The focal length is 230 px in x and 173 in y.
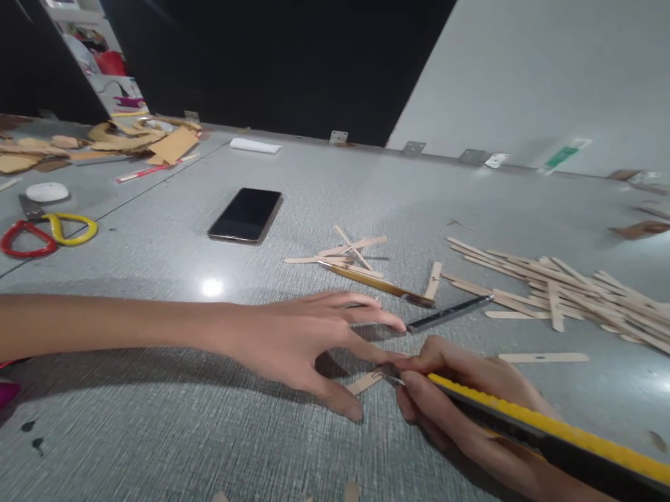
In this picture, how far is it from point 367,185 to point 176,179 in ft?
1.29

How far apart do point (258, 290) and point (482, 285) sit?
0.29 meters

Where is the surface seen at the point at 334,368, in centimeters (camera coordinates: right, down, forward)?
(-0.3, 14.1, 21.1)

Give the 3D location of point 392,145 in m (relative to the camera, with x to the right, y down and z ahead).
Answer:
(0.158, -0.405, 0.699)

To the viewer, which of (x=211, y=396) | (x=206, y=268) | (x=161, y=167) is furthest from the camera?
(x=161, y=167)

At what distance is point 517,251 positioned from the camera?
0.41 m

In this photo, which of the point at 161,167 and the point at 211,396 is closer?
the point at 211,396

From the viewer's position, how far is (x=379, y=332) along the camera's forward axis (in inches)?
9.85

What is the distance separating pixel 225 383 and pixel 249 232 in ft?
0.74

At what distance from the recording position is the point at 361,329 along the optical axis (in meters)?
0.25

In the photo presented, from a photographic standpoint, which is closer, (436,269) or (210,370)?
(210,370)

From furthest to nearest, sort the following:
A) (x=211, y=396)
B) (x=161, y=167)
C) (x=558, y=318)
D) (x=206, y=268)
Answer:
(x=161, y=167) → (x=558, y=318) → (x=206, y=268) → (x=211, y=396)

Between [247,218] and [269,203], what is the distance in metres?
0.06

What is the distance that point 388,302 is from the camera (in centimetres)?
28.3

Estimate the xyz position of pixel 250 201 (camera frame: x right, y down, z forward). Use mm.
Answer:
(-142, -111, 360)

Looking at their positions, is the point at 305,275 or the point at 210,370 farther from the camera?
the point at 305,275

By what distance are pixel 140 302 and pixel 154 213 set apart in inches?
9.54

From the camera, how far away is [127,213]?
0.29 metres

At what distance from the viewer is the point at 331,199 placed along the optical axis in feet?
1.43

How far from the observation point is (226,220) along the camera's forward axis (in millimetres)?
314

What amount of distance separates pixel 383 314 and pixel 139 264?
28.8 cm

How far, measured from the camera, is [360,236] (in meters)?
0.36

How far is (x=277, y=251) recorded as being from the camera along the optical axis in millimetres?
302
